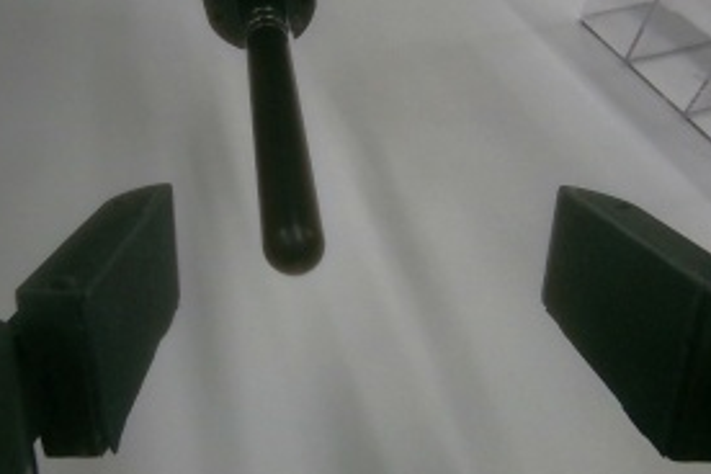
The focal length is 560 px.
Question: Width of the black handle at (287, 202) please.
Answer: 10 millimetres.

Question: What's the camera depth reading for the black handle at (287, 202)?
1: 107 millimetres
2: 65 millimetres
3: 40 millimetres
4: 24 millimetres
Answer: 1

